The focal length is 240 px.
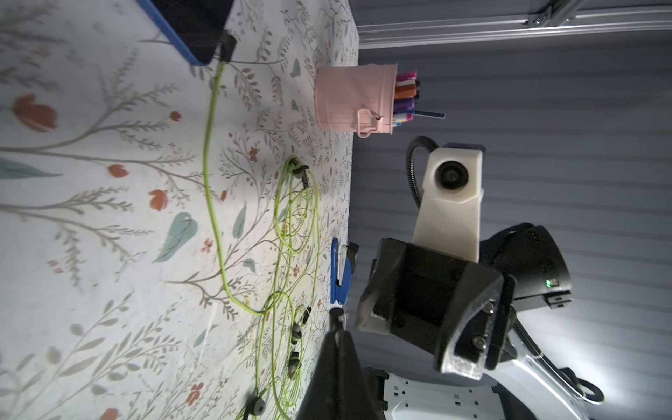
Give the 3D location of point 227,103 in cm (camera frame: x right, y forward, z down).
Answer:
(-8.2, 17.8, -7.5)

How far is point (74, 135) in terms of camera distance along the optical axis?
0.10 m

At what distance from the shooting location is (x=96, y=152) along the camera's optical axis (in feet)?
0.34

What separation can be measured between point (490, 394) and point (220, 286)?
1.555ft

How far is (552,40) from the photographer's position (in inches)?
22.34

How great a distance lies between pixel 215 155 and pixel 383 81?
248mm

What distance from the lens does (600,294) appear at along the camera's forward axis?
61.2 cm

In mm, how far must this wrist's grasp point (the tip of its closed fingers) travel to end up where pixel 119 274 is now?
112

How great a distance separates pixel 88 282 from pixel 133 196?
40 millimetres

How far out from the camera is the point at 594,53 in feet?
1.81

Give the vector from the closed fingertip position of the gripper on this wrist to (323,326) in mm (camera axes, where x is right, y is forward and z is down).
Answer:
(-26, 426, 190)

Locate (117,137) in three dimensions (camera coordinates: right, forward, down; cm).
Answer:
(-10.3, 11.1, -3.2)

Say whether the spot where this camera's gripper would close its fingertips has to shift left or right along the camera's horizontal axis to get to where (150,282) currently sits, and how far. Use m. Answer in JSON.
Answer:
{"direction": "left", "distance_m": 0.104}

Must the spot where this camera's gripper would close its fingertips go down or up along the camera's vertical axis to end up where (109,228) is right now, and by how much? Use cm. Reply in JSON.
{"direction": "up", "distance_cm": 4.2}

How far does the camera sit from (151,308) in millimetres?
135

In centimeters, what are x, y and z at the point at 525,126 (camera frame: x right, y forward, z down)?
(48.8, 60.4, -20.1)

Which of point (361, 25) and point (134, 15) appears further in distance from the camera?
point (361, 25)

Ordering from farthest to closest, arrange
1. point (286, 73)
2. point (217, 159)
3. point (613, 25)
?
point (613, 25), point (286, 73), point (217, 159)

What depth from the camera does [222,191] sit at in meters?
0.18

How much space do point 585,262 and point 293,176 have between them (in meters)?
0.79

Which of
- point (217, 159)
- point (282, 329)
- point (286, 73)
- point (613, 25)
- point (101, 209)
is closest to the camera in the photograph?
point (101, 209)

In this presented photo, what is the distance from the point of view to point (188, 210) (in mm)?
153

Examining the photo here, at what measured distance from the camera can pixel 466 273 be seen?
0.14 m

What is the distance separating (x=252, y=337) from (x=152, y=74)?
0.22 m

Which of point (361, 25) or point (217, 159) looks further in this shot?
point (361, 25)

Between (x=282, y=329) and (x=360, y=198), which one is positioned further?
(x=360, y=198)

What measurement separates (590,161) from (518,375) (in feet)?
1.97
